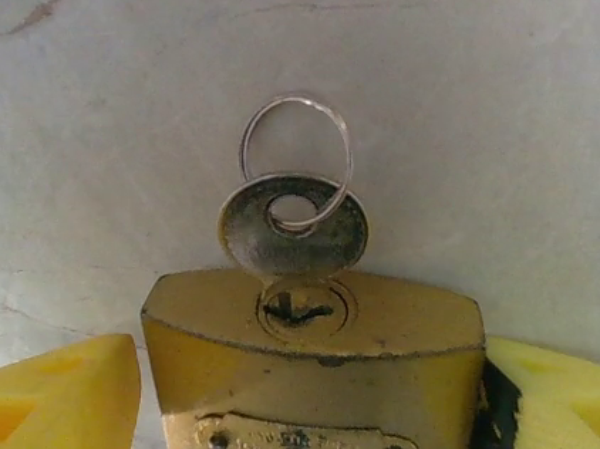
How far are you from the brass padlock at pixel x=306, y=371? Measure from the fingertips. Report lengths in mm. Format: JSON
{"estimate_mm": 20}
